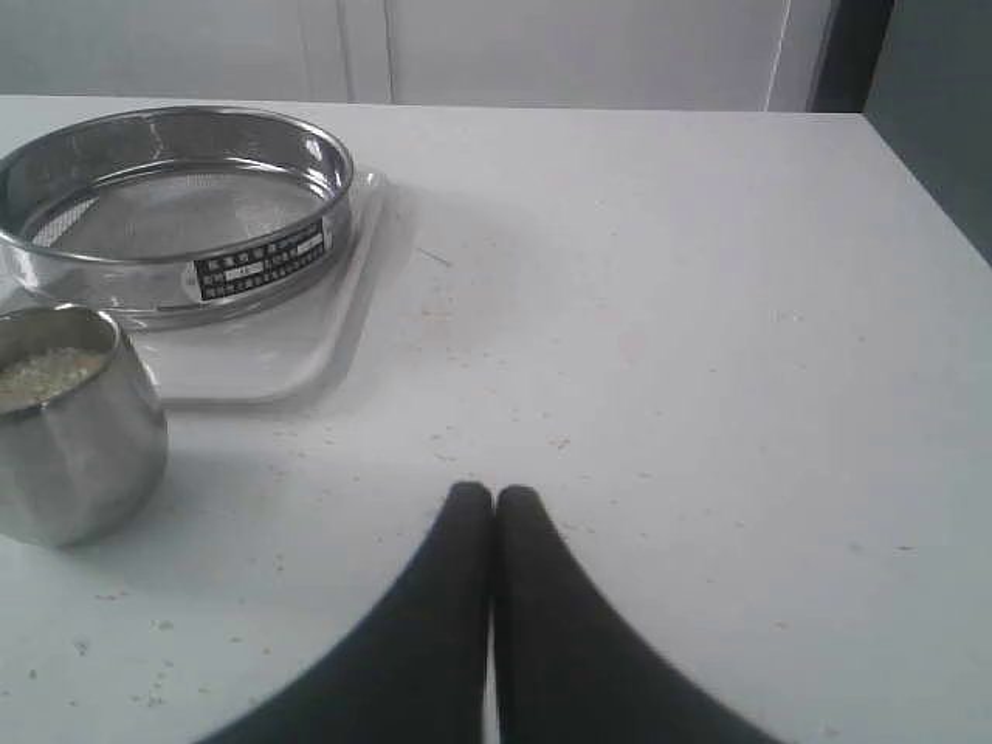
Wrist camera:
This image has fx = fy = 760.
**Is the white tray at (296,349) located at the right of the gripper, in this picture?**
No.

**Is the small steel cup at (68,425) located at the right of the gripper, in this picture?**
No.

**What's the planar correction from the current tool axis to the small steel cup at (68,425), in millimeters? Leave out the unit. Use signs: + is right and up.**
(-149, -53)

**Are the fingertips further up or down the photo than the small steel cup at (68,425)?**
Down.

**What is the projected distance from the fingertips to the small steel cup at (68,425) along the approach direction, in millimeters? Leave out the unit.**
147

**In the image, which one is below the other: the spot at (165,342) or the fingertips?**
The fingertips.

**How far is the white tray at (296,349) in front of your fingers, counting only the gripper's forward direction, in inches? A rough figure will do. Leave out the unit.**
11

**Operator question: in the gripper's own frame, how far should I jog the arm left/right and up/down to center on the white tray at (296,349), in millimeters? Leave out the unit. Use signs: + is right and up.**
(-103, -79)

